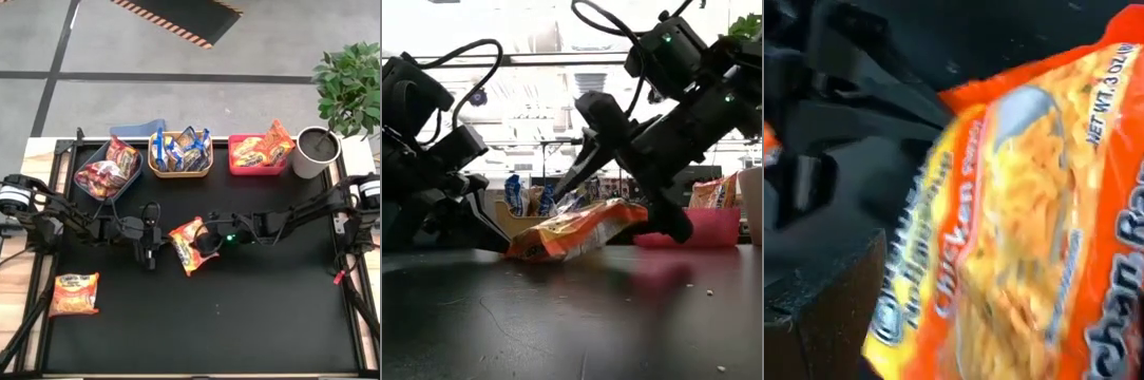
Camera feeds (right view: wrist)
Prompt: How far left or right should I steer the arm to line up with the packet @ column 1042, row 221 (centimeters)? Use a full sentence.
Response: Lining my fingers up with the packet @ column 1042, row 221 takes a sideways move of 1.0 centimeters to the right.

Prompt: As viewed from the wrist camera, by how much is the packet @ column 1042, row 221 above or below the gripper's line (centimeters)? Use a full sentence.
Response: Aligning the fingers with the packet @ column 1042, row 221, as seen in the wrist camera, takes a vertical move of 1.4 centimeters up.

